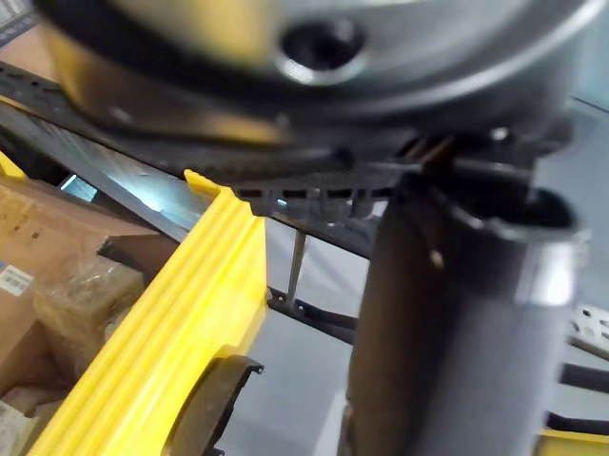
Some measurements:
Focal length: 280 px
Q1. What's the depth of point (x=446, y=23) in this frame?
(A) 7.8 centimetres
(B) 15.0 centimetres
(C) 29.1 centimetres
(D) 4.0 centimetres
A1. D

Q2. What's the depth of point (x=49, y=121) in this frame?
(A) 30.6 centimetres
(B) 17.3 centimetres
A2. A

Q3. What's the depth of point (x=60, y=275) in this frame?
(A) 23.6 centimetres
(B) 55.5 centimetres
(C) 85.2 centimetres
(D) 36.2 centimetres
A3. D

